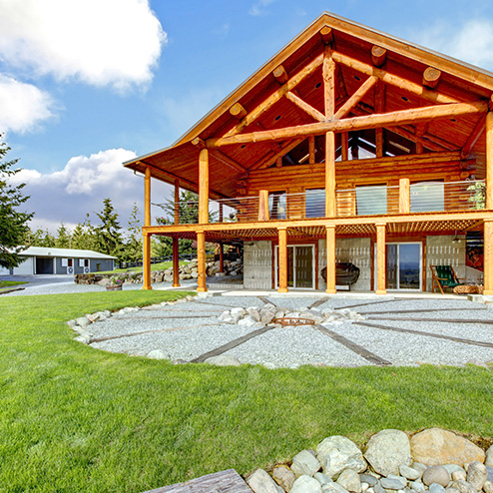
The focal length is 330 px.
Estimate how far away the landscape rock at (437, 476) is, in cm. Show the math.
Edges: (421, 476), (450, 476)
True size ≈ 18.8 cm
Size in the image = 450 - 421 = 29 px
Depth = focal length · true size / size in the image = 330 · 18.8 / 29 = 213.9 cm
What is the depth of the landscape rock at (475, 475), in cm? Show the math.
Edges: (477, 460), (477, 491)
True size ≈ 19.7 cm
Size in the image = 491 - 460 = 31 px
Depth = focal length · true size / size in the image = 330 · 19.7 / 31 = 209.7 cm
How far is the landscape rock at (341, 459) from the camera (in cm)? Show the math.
Edges: (316, 456), (363, 456)
True size ≈ 31.9 cm
Size in the image = 363 - 316 = 47 px
Depth = focal length · true size / size in the image = 330 · 31.9 / 47 = 224.0 cm
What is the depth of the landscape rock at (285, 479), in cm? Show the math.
Edges: (273, 468), (292, 486)
True size ≈ 16.8 cm
Size in the image = √((292 - 273)² + (486 - 468)²) = 26 px
Depth = focal length · true size / size in the image = 330 · 16.8 / 26 = 213.2 cm
